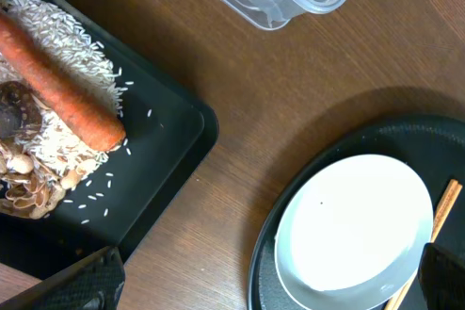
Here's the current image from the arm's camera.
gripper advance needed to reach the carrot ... 14.3 cm
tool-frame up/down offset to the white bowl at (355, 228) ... 15.4 cm down
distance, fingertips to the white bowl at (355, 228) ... 26.9 cm
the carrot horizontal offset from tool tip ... 13.7 cm to the left
